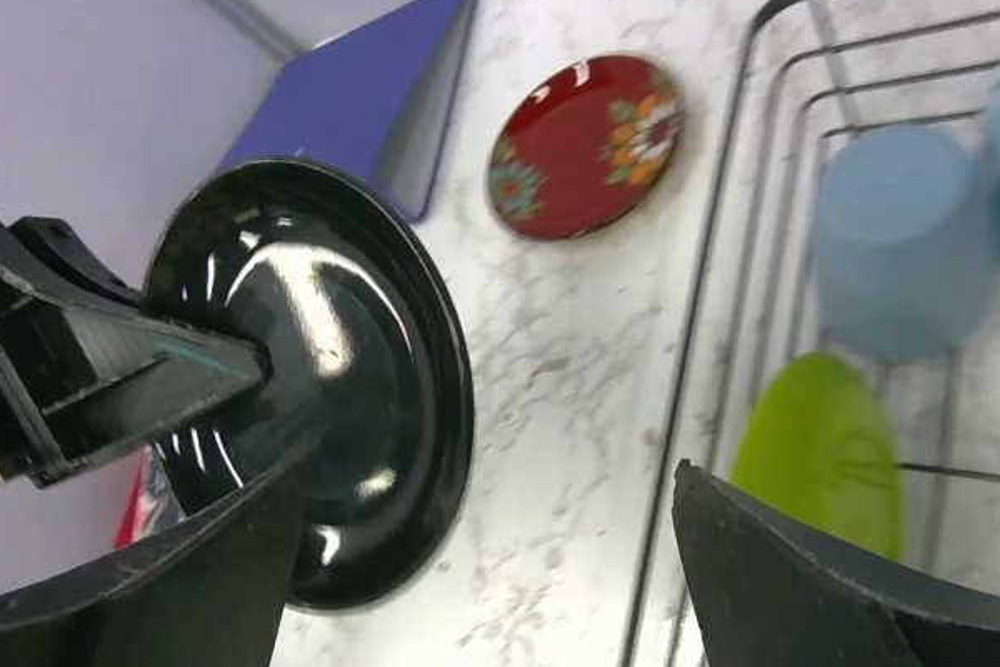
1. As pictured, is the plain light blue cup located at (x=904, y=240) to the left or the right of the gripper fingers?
Right.
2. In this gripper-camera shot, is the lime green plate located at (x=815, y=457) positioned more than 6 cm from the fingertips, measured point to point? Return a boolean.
True
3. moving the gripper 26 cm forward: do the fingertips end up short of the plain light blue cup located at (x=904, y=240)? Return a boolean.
False
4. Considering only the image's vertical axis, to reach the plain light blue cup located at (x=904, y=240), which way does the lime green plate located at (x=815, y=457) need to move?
Up.
